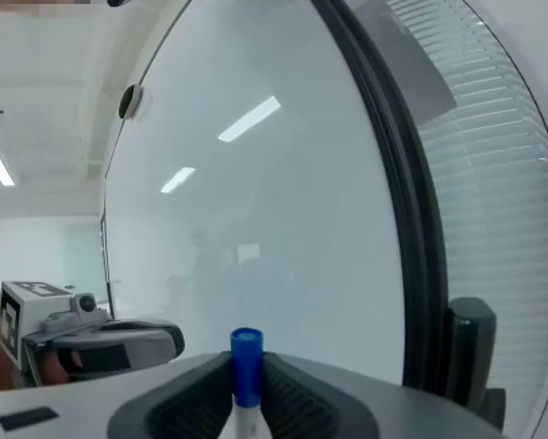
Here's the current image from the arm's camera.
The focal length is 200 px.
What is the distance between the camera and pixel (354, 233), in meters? Pixel (354, 233) sits about 0.116 meters away.
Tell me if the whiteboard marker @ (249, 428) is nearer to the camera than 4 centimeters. No
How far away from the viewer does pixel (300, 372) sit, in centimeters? 7.3 centimeters or so.
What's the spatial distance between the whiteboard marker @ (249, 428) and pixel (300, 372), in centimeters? It's about 6.2 centimeters.
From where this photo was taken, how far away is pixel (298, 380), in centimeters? It's 6.5 centimeters away.
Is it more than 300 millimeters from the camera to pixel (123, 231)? Yes
